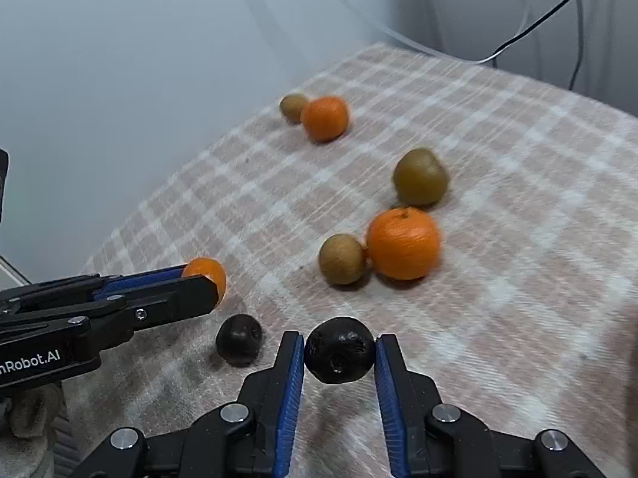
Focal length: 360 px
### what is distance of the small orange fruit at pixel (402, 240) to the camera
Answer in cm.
Roughly 16.4 cm.

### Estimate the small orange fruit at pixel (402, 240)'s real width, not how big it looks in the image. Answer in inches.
Roughly 1.4 in.

